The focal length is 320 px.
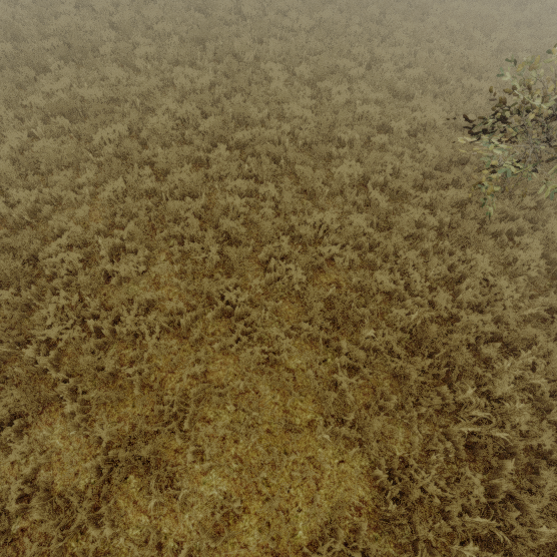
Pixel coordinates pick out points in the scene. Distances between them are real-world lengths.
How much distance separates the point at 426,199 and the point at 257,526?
7005mm

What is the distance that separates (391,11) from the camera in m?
13.4

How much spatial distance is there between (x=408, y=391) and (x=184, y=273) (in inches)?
184

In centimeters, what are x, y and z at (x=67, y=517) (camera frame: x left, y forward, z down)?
(280, 422, 317)

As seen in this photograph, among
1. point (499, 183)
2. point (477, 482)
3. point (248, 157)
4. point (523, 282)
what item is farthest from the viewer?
point (499, 183)

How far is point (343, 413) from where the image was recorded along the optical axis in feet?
15.9

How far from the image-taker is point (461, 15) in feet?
43.9

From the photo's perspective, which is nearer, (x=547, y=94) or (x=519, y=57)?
(x=547, y=94)

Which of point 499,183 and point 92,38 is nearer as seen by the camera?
point 499,183

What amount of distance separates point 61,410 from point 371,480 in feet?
16.0

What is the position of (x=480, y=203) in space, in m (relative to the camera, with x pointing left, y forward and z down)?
(-4.94, 7.99, -1.84)

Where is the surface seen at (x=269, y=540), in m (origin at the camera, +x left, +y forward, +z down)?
(0.12, 4.28, 3.46)

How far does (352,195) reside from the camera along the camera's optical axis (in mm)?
7668

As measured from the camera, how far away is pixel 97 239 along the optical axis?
625 centimetres

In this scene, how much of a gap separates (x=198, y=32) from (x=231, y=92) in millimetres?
3354

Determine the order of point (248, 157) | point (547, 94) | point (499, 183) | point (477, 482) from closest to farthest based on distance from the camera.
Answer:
1. point (477, 482)
2. point (547, 94)
3. point (248, 157)
4. point (499, 183)

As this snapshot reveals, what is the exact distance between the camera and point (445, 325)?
20.9 feet

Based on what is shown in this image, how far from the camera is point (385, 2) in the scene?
44.3 ft

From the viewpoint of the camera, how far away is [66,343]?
18.0 feet

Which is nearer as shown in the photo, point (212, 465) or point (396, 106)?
point (212, 465)

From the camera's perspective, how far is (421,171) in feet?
27.2

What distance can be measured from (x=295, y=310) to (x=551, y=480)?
4.47 metres

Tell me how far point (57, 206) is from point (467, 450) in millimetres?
9225
